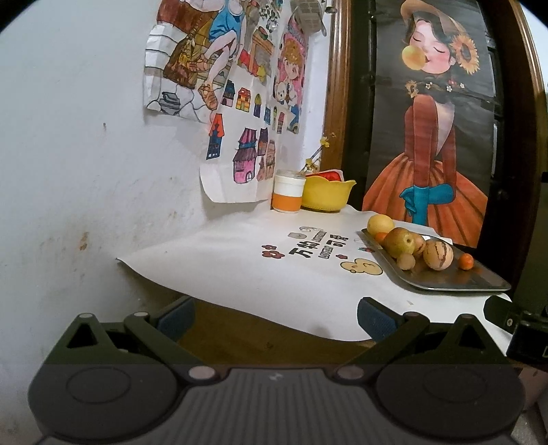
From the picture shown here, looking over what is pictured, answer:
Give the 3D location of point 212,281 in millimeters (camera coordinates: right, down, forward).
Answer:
(-64, 45, 249)

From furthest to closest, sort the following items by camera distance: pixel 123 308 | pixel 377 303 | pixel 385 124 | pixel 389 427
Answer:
pixel 385 124 > pixel 123 308 > pixel 377 303 > pixel 389 427

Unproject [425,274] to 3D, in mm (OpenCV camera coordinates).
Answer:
(227, 57, 335)

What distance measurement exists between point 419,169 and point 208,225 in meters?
0.951

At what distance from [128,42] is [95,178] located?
0.163 meters

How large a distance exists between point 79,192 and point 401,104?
3.856ft

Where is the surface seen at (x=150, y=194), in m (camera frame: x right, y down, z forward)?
(-0.163, -0.055, 0.299)

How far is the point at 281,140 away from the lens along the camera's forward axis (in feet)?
2.231

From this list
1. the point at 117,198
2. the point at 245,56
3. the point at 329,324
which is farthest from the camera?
the point at 245,56

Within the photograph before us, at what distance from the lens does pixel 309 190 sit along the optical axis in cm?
72.1

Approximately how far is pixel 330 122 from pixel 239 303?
829 mm

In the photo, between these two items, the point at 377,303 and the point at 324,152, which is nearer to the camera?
the point at 377,303

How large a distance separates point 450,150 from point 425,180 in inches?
7.70

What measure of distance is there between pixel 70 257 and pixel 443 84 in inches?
53.45

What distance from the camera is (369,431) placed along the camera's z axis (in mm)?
37

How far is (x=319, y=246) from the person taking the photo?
42.1 cm

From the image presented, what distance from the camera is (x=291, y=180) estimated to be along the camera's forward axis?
2.141ft

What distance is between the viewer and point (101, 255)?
0.777ft

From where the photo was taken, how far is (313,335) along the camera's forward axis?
0.608 feet

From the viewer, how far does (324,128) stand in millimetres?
865

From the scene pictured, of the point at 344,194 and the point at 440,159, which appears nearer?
the point at 344,194

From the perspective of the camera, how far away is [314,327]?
0.194 m

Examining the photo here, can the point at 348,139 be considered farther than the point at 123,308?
Yes
